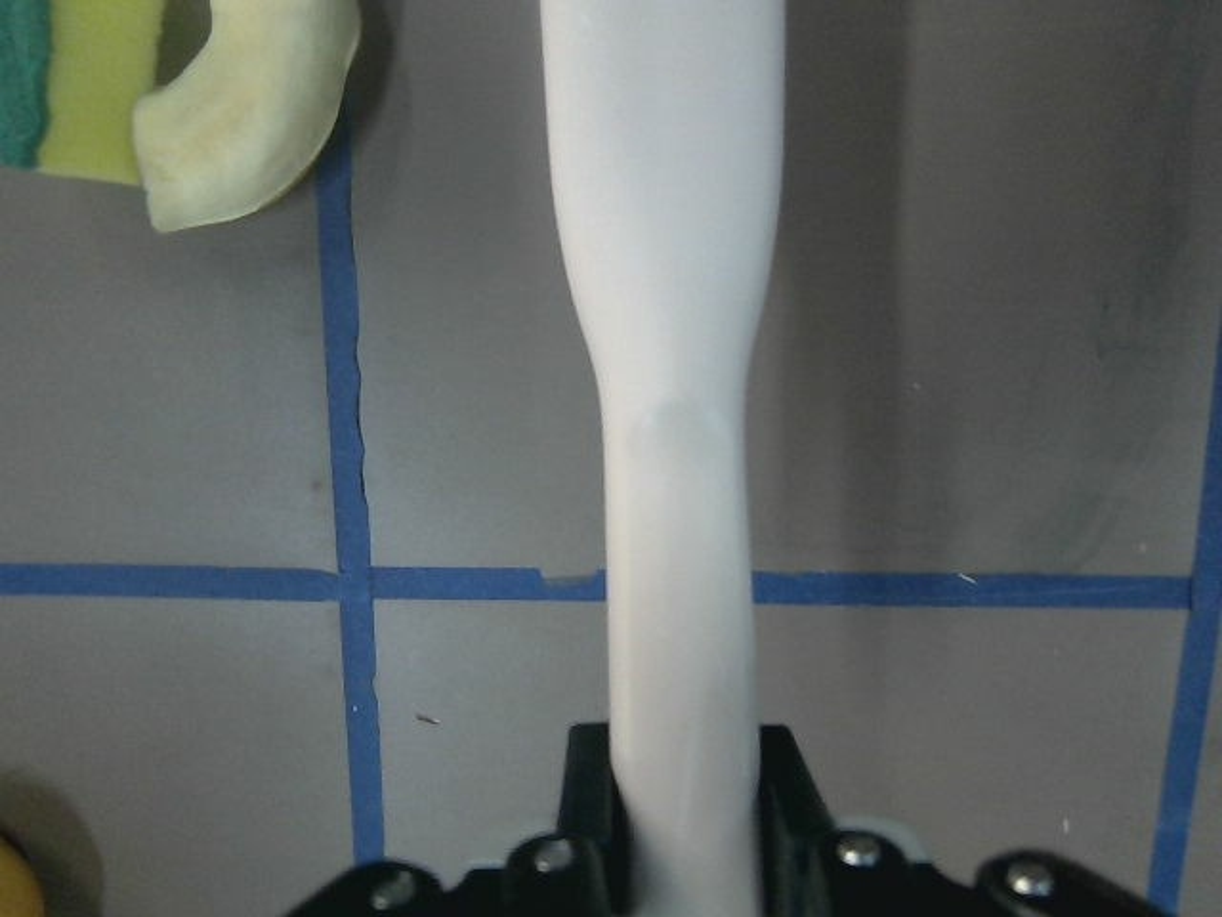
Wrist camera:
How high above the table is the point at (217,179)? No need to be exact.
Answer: Its height is 3 cm.
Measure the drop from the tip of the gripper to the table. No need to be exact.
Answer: The tips are 9 cm up.
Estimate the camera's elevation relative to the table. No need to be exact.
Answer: It's 24 cm up.
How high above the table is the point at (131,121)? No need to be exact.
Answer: It's 2 cm up.
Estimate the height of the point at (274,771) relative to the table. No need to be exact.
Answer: Its height is 0 cm.
